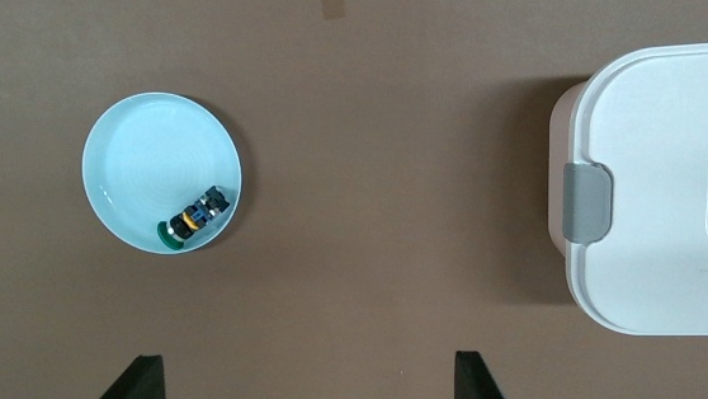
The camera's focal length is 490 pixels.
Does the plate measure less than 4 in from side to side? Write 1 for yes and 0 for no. 0
